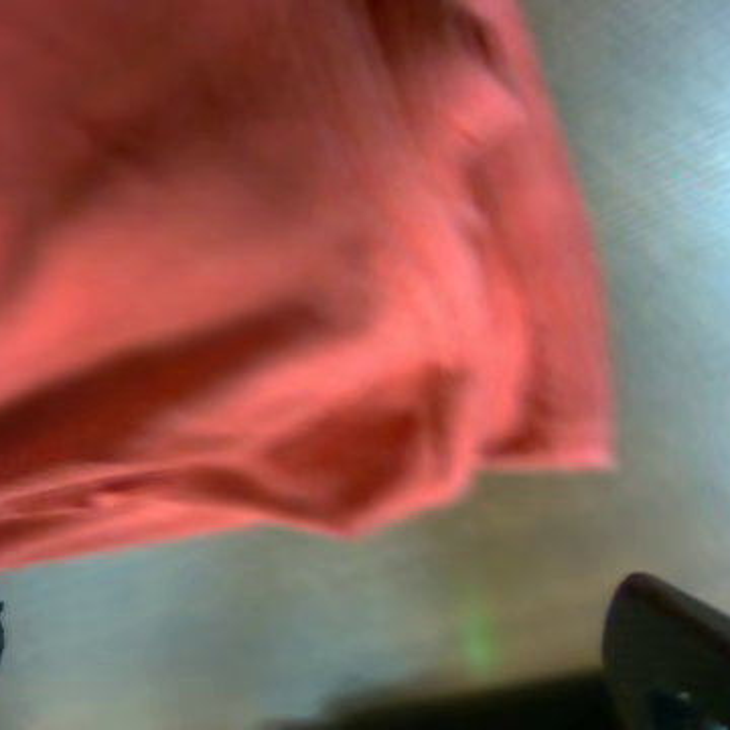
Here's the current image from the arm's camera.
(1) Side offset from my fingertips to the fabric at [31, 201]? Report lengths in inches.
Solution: left by 2.5 inches
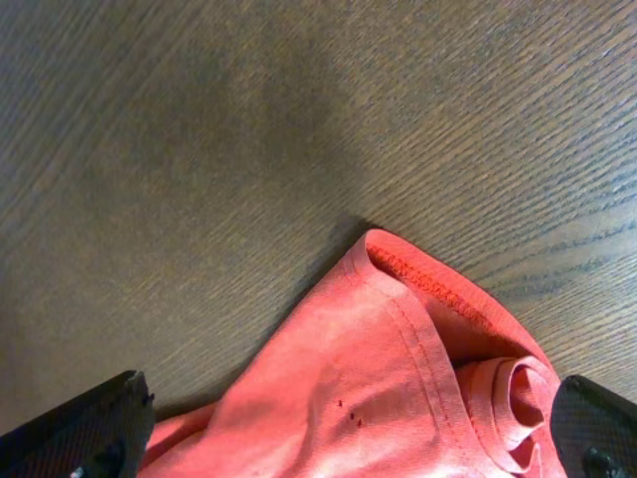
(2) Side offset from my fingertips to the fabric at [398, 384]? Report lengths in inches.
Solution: right by 0.8 inches
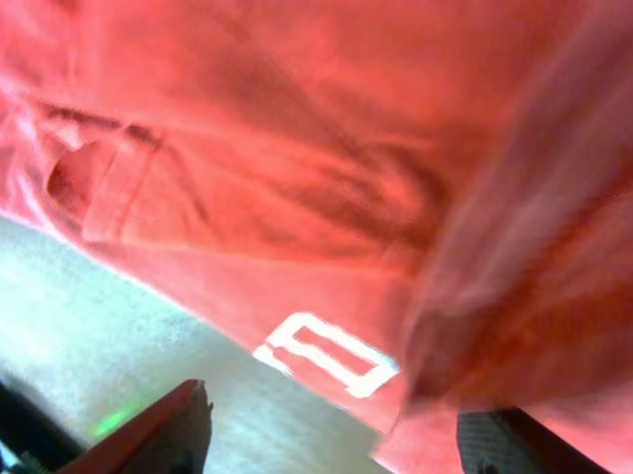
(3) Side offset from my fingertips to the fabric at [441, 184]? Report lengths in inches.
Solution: right by 1.0 inches
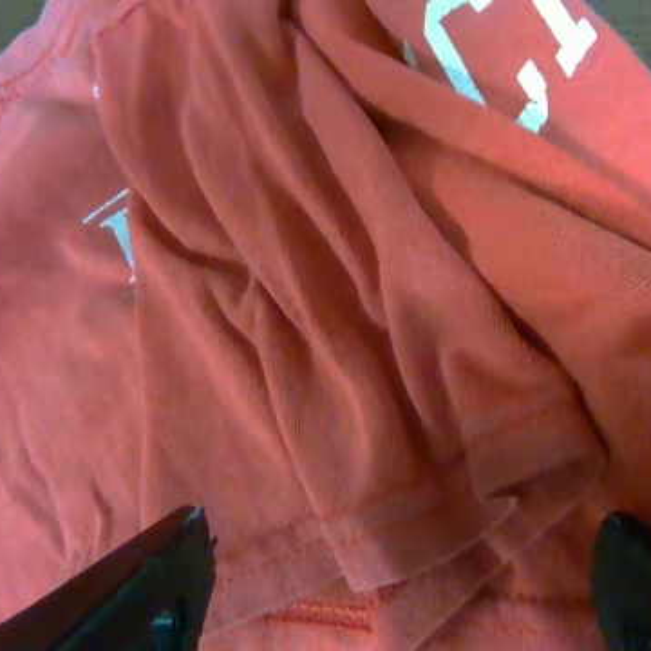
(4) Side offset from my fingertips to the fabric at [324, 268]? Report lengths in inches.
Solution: left by 0.7 inches
